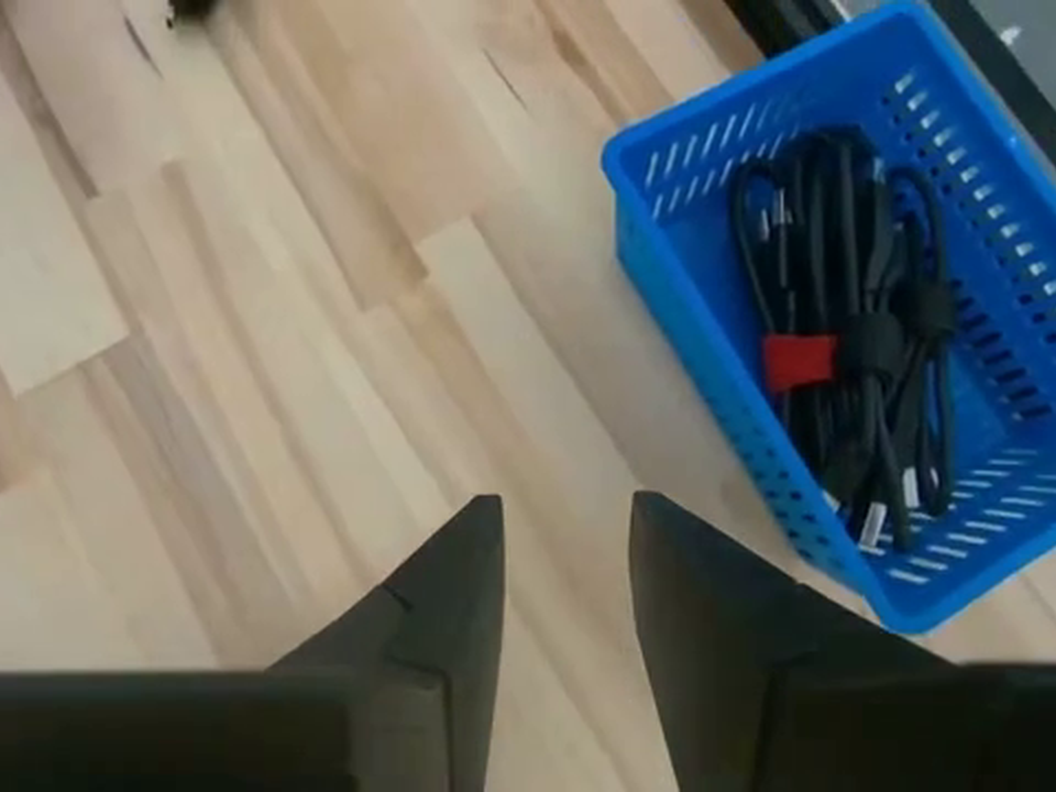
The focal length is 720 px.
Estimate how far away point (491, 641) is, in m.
0.08
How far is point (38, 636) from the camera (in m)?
0.22
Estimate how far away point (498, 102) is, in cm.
26.3
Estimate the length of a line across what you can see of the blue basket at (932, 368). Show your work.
Physical size ~ 15.2 cm
Edge pixels: (739, 76), (1049, 546)
Size in the image = sqrt((1049 - 739)**2 + (546 - 76)**2) = 563 px
